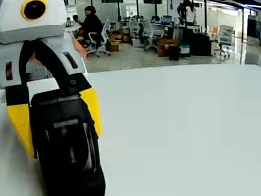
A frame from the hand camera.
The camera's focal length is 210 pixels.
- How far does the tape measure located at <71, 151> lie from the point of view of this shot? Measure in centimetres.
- 12.1 centimeters
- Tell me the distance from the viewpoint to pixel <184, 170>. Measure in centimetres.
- 19.6 centimeters
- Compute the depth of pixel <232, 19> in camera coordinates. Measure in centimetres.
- 525.0 centimeters
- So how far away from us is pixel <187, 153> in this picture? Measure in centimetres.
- 22.2 centimeters
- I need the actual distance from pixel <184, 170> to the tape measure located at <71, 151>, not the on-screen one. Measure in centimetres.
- 12.6 centimeters
